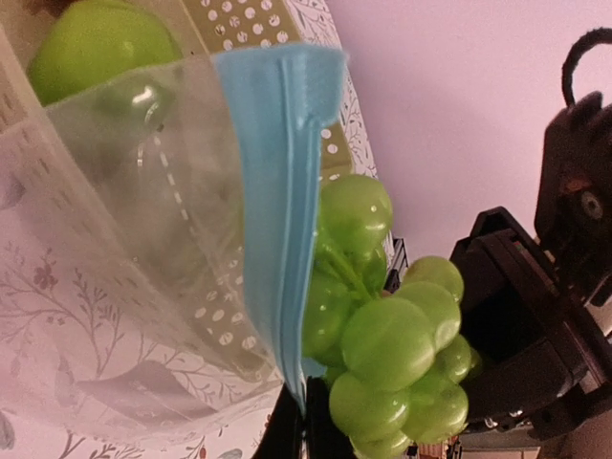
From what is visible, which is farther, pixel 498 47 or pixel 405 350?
pixel 498 47

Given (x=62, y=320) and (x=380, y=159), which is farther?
(x=380, y=159)

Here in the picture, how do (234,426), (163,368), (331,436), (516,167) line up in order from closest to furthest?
(331,436) < (163,368) < (234,426) < (516,167)

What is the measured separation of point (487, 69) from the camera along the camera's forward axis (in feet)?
1.67

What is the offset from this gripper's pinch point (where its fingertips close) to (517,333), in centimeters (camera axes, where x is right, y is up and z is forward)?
(8.1, 1.1, 0.7)

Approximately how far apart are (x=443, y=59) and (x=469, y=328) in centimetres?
59.0

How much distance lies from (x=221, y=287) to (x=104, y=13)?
0.18m

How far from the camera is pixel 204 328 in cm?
21.2

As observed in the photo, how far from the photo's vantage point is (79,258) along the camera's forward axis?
149 mm

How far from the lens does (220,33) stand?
0.23 m

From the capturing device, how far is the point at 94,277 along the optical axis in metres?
0.15

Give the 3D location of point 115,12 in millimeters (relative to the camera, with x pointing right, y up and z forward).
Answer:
(-78, 88, 100)

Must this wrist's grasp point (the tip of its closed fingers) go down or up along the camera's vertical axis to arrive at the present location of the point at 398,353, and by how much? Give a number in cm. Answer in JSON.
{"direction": "up", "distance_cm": 2.1}

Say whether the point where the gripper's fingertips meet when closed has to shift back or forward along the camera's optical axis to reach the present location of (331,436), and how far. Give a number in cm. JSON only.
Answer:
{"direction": "back", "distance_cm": 3.1}

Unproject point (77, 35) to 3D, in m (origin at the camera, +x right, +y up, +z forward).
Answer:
(-0.087, 0.073, 0.090)

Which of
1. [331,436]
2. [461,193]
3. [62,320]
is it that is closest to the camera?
[331,436]

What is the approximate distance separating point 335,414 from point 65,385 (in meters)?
0.15

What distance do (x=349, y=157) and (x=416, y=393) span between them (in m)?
0.22

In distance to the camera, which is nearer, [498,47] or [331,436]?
[331,436]

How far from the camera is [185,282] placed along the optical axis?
0.671 feet

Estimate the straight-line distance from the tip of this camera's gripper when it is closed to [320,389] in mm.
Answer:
13

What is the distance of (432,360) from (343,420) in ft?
0.09

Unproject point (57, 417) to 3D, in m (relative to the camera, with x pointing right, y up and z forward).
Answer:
(-0.128, -0.101, 0.116)

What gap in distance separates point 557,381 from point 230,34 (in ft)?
0.98

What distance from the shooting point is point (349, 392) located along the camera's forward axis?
77mm

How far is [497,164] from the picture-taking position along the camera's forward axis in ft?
1.91

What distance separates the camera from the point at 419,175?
0.66 m
